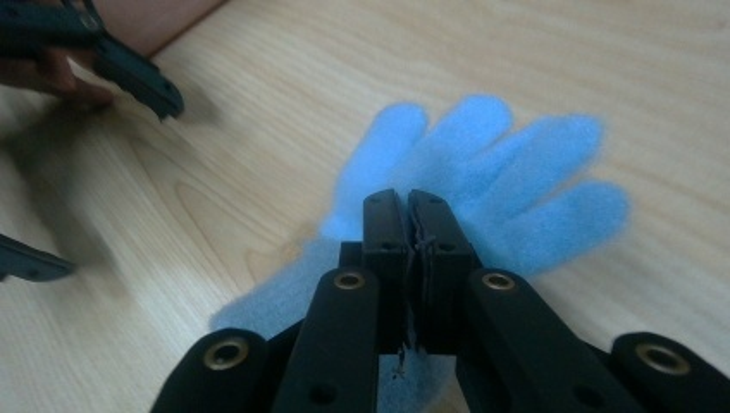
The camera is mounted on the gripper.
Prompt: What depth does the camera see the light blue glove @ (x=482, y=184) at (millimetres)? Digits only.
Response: 121

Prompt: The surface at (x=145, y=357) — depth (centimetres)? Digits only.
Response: 15

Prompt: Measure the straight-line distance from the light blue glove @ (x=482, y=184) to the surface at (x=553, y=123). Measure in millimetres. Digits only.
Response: 69

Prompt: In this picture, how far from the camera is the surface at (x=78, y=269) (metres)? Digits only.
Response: 0.17

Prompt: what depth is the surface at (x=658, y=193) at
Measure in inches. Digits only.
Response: 6

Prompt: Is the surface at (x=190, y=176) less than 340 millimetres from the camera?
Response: Yep.

